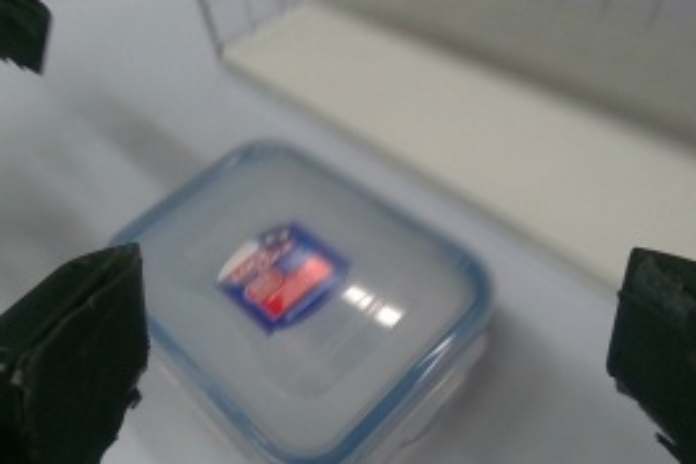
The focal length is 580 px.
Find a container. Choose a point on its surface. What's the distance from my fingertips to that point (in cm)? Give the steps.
Where the fingertips would meet: pixel (366, 283), depth ≈ 11.2 cm
Container: pixel (315, 301), depth ≈ 18.0 cm
Forward = object depth - fingertip depth = 18.0 - 11.2 = 6.8 cm
Right of the fingertips ≈ -1.1 cm
Down from the fingertips ≈ 1.0 cm
Distance = sqrt(forward^2 + right^2 + down^2) = sqrt(6.8^2 + (-1.1)^2 + 1.0^2) = 7.0 cm
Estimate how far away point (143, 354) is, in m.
0.086
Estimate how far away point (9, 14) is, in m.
0.202
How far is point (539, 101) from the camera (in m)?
0.277
